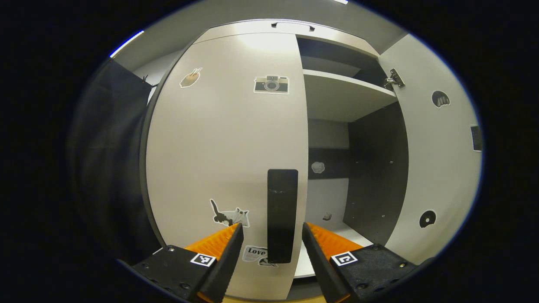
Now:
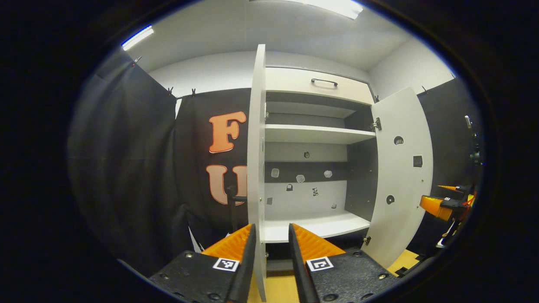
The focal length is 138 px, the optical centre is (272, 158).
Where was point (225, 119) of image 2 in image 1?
hidden
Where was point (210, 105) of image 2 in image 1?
hidden
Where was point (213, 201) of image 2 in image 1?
hidden
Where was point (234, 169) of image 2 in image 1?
hidden
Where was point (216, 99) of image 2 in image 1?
hidden
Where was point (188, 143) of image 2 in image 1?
hidden
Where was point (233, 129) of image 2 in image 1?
hidden
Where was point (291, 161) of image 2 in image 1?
hidden
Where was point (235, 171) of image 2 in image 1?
hidden
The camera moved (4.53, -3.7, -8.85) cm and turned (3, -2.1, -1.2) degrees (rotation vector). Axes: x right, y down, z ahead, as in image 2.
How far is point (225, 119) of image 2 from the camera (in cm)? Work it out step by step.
In image 1: hidden, so can't triangulate
Estimated depth ≈ 72.9 cm
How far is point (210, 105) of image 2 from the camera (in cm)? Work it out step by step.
In image 1: hidden, so can't triangulate
Estimated depth ≈ 73.6 cm
